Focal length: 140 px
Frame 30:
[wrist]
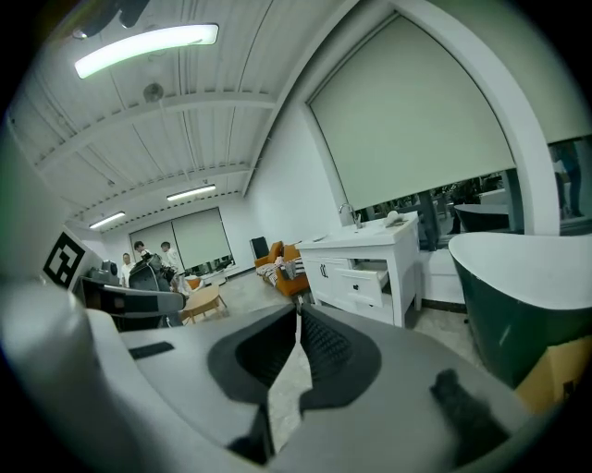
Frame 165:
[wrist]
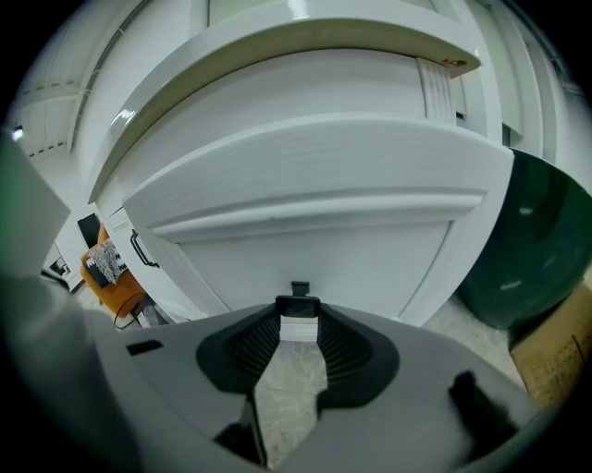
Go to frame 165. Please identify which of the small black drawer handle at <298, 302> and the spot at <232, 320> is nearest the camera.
the spot at <232, 320>

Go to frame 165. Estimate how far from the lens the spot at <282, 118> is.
about 0.12 m

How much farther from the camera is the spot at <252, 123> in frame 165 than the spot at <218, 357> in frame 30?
0.08 m

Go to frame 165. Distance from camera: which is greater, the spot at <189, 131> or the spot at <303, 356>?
the spot at <303, 356>

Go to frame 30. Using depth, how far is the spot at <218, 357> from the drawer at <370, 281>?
about 0.76 m

